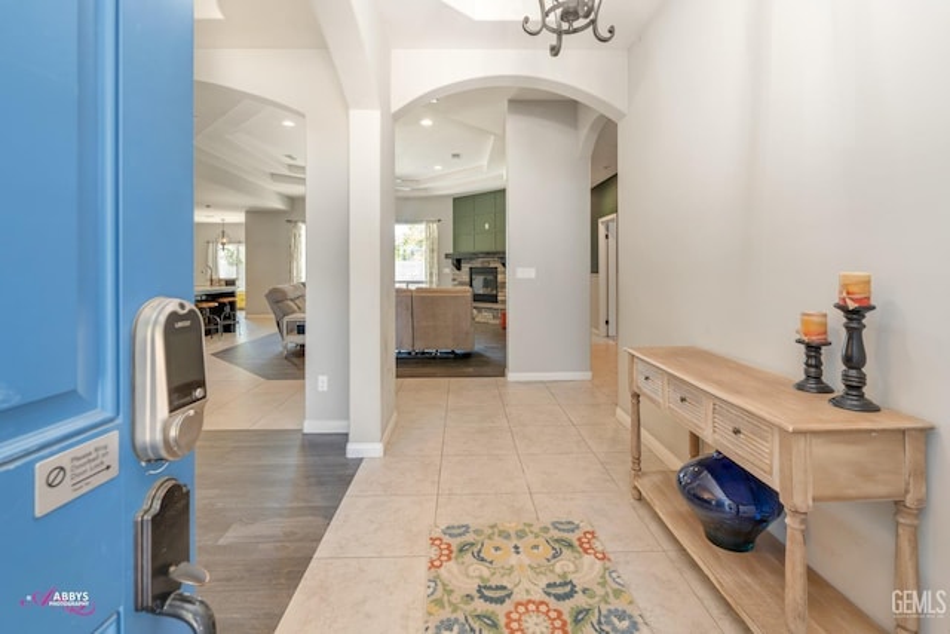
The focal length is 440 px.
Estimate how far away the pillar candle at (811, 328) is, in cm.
143.0
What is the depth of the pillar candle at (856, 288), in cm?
127.1
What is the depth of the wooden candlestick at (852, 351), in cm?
128.1
